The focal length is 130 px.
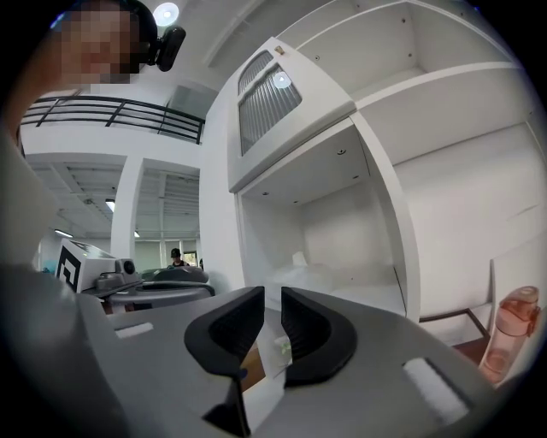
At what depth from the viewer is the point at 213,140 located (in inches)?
50.86

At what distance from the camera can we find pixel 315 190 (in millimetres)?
331

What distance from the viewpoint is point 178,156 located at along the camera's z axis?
1.395m

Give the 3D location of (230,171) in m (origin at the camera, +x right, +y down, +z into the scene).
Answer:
(-0.111, -0.124, 0.306)

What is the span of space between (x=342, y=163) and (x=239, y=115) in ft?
1.059

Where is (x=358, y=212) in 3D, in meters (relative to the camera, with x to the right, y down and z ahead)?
(0.233, -0.022, 0.319)

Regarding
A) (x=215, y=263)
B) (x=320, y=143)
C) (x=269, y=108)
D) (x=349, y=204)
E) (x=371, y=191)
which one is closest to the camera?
(x=320, y=143)

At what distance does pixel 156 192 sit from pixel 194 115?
1731 millimetres

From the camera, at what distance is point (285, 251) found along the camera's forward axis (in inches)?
14.03

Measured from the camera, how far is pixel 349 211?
0.338 m

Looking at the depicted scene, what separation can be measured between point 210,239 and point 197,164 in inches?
45.32

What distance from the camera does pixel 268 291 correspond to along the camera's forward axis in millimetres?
226

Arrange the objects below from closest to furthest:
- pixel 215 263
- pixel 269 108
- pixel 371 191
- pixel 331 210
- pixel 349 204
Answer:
pixel 269 108, pixel 371 191, pixel 349 204, pixel 331 210, pixel 215 263

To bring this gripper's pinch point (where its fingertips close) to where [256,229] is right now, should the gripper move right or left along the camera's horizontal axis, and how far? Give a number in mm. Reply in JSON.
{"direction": "left", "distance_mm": 34}

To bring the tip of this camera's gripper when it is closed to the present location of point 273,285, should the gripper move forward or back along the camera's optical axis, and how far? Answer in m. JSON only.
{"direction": "forward", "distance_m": 0.115}

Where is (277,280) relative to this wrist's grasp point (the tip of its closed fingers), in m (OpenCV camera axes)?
(0.013, 0.053, 0.111)

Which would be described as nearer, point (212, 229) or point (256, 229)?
point (256, 229)

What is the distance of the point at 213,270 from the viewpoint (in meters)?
1.134

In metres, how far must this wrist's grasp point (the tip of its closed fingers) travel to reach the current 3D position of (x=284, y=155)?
0.192

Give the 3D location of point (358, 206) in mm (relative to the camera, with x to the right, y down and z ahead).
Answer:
(233, -39, 319)

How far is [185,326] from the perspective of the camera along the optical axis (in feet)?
0.121

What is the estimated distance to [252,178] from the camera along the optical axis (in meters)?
0.262

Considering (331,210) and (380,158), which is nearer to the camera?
(380,158)

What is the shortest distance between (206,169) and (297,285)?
1.636 m

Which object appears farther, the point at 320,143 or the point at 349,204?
the point at 349,204

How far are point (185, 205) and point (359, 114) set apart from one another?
346.9 centimetres

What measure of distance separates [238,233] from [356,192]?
0.333 metres
